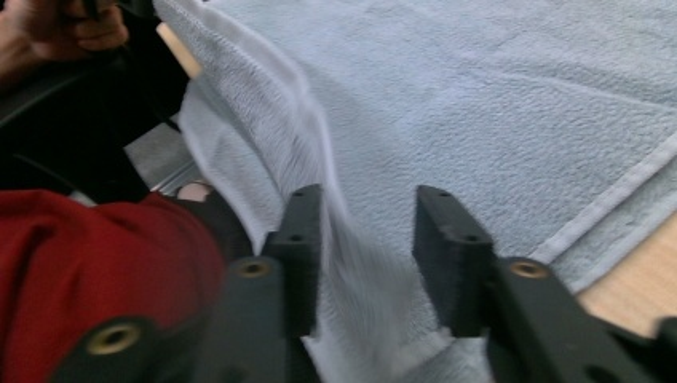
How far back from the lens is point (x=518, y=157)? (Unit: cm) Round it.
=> Looks like 18cm.
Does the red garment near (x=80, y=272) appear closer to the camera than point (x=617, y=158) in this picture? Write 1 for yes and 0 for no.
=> 0
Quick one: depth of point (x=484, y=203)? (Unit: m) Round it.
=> 0.17m.
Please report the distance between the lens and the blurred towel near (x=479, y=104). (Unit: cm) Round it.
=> It's 21cm away.
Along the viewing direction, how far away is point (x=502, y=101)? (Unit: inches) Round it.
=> 8in, roughly.
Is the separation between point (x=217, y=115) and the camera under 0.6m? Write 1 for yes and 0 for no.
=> 1
